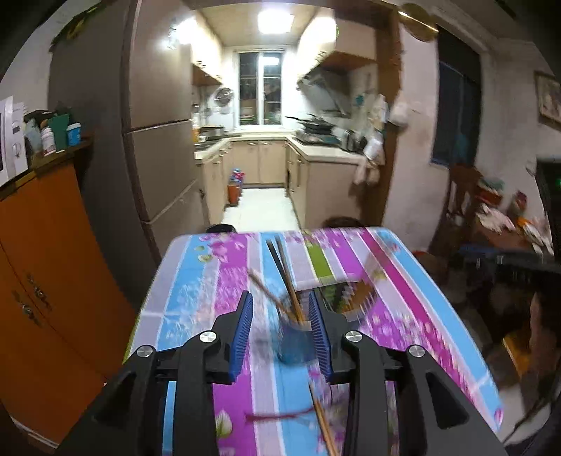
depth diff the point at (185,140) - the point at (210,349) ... 0.878m
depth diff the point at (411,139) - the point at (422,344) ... 0.866m
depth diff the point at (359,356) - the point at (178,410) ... 0.021m
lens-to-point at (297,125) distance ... 3.054m
